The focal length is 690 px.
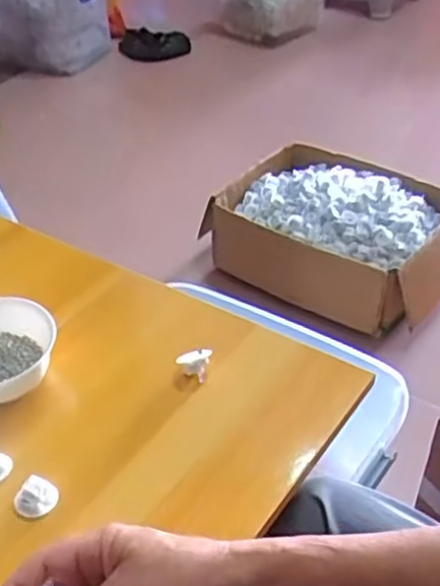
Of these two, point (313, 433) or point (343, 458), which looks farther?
point (343, 458)

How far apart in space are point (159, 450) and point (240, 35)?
1716 millimetres

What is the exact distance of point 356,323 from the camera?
126.0cm

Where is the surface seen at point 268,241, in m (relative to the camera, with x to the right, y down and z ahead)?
(0.093, -0.092, 1.330)

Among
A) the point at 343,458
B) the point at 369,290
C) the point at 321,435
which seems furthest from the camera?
the point at 369,290

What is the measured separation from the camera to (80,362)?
0.643 meters

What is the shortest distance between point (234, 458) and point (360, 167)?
94.6 cm

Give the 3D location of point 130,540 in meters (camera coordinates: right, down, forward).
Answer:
(-0.055, 0.153, 0.410)

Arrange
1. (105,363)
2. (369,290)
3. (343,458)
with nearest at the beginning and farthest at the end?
(105,363) → (343,458) → (369,290)

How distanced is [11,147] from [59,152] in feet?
0.408

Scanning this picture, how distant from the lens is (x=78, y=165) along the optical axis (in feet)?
6.481

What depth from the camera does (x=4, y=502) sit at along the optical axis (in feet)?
1.765

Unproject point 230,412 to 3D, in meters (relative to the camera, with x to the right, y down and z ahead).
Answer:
(0.009, 0.107, 0.601)

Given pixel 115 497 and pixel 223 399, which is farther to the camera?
pixel 223 399

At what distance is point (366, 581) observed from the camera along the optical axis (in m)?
0.391

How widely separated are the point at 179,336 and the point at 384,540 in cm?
30.2

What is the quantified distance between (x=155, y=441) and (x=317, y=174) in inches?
35.93

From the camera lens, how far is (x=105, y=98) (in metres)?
1.970

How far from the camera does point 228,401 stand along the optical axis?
608 millimetres

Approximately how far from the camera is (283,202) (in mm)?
1358

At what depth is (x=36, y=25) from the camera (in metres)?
2.039

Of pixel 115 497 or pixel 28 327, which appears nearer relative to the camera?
pixel 115 497

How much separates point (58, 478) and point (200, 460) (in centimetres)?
11.7
